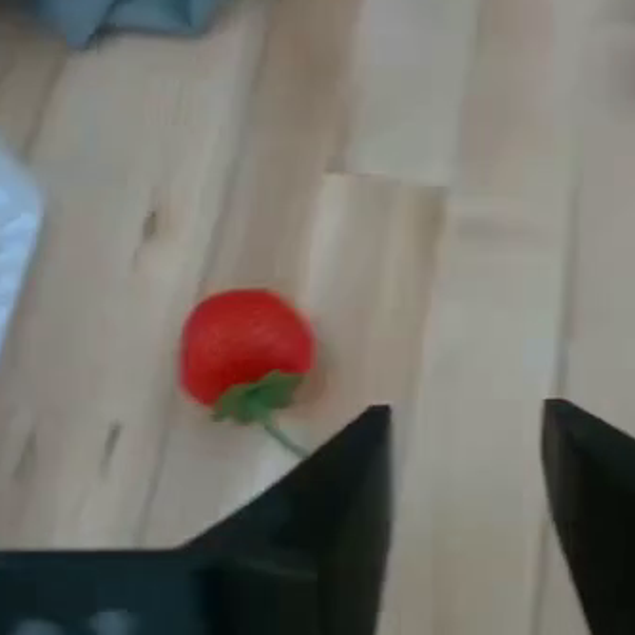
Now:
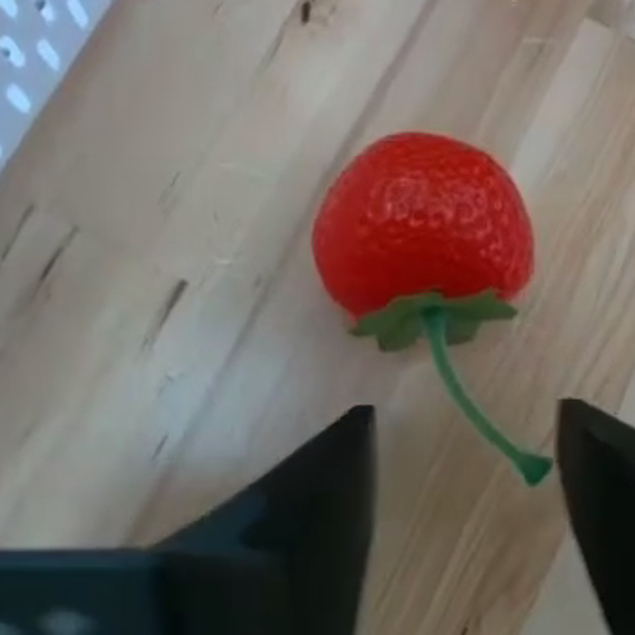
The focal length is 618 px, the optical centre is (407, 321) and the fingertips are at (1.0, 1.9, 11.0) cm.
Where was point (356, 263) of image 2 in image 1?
[204, 376]
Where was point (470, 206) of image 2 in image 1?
[258, 326]
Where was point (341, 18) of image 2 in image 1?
[173, 227]
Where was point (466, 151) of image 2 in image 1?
[251, 294]
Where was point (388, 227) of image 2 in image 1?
[214, 353]
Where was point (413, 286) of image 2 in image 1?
[240, 381]
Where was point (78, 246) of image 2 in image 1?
[44, 425]
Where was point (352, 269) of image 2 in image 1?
[202, 380]
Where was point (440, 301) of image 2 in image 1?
[259, 385]
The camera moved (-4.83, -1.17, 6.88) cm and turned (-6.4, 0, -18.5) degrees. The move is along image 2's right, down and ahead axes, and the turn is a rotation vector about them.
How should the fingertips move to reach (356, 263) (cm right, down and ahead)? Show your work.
In image 1: (204, 376)
Lens distortion: small
Corrected for the turn = (204, 376) rotated by (6.4, 0, 18.5) degrees = (208, 241)
Disparity in x = 208 - 356 = -148 px
Pixels from centre = 208 - 407 = -199 px
Depth = (focal length * move right - pixels from centre * move ahead) / disparity = (618 * (-4.83) - (-199) * 6.88) / (-148) = (-2984.94 - (-1369.12)) / (-148) = -1615.82 / (-148) = 10.9 cm
Right of the camera = (x - centre x) * depth / focal length = (356 - 407) * 10.9 / 618 = -0.9 cm
Down from the camera = (y - centre y) * depth / focal length = (263 - 321) * 10.9 / 618 = -1.0 cm
Offset = (right, down, depth) - fingertips = (-0.9, -1.0, 10.9) - (1.0, 1.9, 11.0) = (-1.9, -2.9, -0.1) cm
Is that point where the fingertips would close? no
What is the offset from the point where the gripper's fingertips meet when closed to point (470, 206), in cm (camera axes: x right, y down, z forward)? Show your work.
In image 1: (258, 326)
Lens distortion: small
Corrected for the turn = (258, 326) rotated by (6.4, 0, 18.5) degrees = (274, 210)
Disparity in x = 274 - 470 = -196 px
Pixels from centre = 274 - 407 = -133 px
Depth = (focal length * move right - pixels from centre * move ahead) / disparity = (618 * (-4.83) - (-133) * 6.88) / (-196) = (-2984.94 - (-915.04)) / (-196) = -2069.9 / (-196) = 10.6 cm
Right of the camera = (x - centre x) * depth / focal length = (470 - 407) * 10.6 / 618 = 1.1 cm
Down from the camera = (y - centre y) * depth / focal length = (206 - 321) * 10.6 / 618 = -2.0 cm
Offset = (right, down, depth) - fingertips = (1.1, -2.0, 10.6) - (1.0, 1.9, 11.0) = (0.1, -3.9, -0.4) cm
Is that point where the fingertips would close? no
